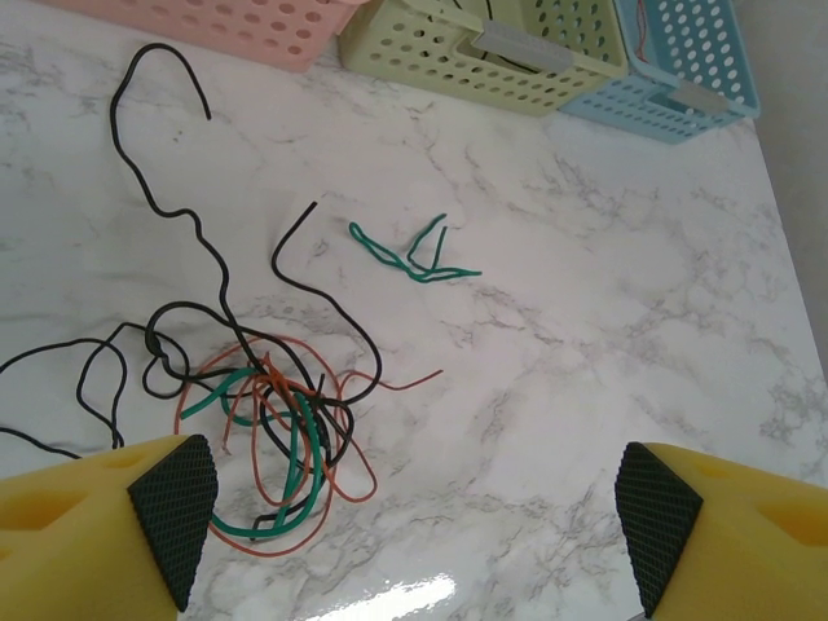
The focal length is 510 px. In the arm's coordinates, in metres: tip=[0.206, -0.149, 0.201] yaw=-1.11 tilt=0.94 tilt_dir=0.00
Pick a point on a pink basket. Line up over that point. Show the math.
Pink basket: at (280, 32)
Spot straight below the gripper: (219, 463)
Gap right in the image ≈ -0.003 m
Gap up in the image ≈ 0.234 m
Image right, in the arm's axes = (cos(yaw), sin(yaw)) = (cos(-1.11), sin(-1.11)) = (0.445, -0.896)
Image up, in the arm's axes = (-sin(yaw), cos(yaw)) = (0.896, 0.445)
Move = gap right · image right + gap up · image up = -0.003 · (0.445, -0.896) + 0.234 · (0.896, 0.445) = (0.208, 0.107) m
Target = tip + move = (0.206, -0.149) + (0.208, 0.107) = (0.414, -0.042) m
Distance to move = √(0.208² + 0.107²) = 0.234 m
Lined up already (within 0.02 m)? 0.234 ≥ 0.02, so no
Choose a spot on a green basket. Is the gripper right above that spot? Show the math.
Green basket: at (533, 54)
Spot straight below the gripper: (219, 463)
Gap right in the image ≈ 0.149 m
Gap up in the image ≈ 0.257 m
Image right, in the arm's axes = (cos(yaw), sin(yaw)) = (cos(-1.11), sin(-1.11)) = (0.445, -0.896)
Image up, in the arm's axes = (-sin(yaw), cos(yaw)) = (0.896, 0.445)
Move = gap right · image right + gap up · image up = 0.149 · (0.445, -0.896) + 0.257 · (0.896, 0.445) = (0.297, -0.019) m
Target = tip + move = (0.206, -0.149) + (0.297, -0.019) = (0.503, -0.168) m
Distance to move = √(0.297² + (-0.019)²) = 0.298 m
Lined up (within 0.02 m)? 0.298 ≥ 0.02, so no
